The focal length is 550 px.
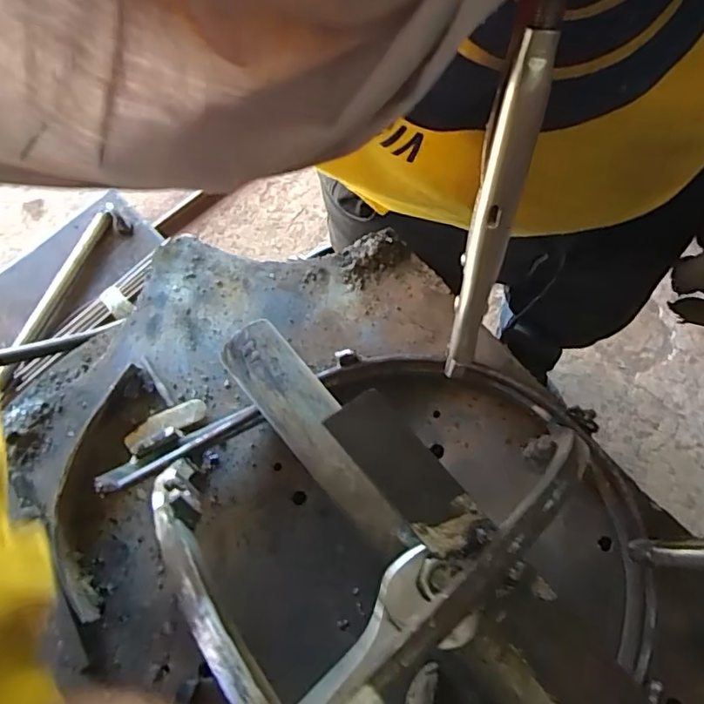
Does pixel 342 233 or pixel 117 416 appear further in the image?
pixel 342 233

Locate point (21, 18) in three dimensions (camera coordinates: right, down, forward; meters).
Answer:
(-0.086, -0.087, 0.145)

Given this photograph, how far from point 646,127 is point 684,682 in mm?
264

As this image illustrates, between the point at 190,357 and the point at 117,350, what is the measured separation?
4.3 centimetres

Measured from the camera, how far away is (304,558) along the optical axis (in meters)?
0.294

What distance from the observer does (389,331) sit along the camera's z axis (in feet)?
1.063

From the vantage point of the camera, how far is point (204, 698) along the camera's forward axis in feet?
0.902

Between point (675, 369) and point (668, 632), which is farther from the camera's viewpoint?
point (675, 369)

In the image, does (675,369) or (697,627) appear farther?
(675,369)

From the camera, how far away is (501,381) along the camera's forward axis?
0.990 feet

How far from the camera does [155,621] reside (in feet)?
0.943

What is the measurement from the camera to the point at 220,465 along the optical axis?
307 millimetres

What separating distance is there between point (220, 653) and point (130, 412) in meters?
0.175

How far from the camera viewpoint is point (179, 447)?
0.277 metres

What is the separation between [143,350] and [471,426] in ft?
0.638

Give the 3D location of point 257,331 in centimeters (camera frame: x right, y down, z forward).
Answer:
(-4.8, -1.0, 27.9)

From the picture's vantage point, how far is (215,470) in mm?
306

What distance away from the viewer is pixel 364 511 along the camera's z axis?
254 millimetres

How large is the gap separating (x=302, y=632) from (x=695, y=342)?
47.15 inches

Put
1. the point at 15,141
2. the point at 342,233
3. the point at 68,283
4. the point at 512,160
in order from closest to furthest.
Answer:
the point at 15,141
the point at 512,160
the point at 342,233
the point at 68,283

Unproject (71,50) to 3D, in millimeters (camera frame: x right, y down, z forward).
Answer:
(-75, -81, 148)

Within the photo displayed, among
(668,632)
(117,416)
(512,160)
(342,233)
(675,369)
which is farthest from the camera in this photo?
(675,369)

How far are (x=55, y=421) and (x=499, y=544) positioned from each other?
25.5 centimetres
